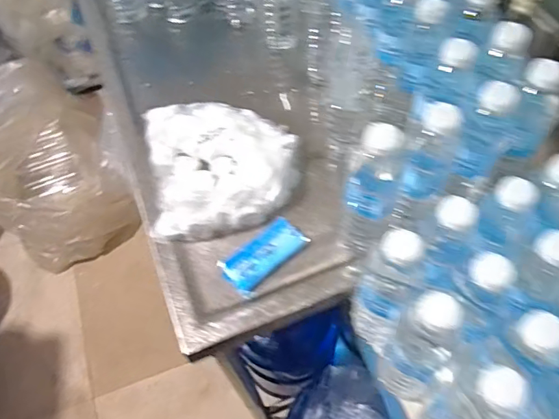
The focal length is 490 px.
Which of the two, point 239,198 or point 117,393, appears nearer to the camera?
point 239,198

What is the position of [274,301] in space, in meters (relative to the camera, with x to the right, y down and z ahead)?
(-0.005, 0.110, 0.583)

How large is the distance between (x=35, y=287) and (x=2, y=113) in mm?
547

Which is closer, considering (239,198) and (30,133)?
(239,198)

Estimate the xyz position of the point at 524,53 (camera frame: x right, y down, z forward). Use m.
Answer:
(0.260, -0.166, 0.508)

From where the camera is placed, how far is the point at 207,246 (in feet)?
2.082

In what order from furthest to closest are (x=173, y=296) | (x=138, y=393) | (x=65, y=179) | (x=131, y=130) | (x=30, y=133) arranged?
(x=65, y=179) > (x=30, y=133) > (x=138, y=393) > (x=131, y=130) > (x=173, y=296)

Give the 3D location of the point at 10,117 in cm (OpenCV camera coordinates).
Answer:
(-80.0, -27.6, 148.3)

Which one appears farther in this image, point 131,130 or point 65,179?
point 65,179

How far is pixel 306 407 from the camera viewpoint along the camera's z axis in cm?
98.7

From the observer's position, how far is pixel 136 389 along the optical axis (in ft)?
4.579

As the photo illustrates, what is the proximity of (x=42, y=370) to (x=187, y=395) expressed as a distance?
0.445 meters

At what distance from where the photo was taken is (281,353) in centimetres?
109.9

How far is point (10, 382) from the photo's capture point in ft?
4.718

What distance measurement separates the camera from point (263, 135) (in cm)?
67.3

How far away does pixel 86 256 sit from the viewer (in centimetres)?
160.9

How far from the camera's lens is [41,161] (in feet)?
5.637

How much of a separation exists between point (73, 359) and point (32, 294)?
295 mm

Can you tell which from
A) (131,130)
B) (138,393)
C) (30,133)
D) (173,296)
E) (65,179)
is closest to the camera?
(173,296)

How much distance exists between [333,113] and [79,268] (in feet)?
4.099

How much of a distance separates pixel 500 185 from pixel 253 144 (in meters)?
0.333

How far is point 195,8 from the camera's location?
3.006 ft

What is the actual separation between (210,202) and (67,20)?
4.729 feet
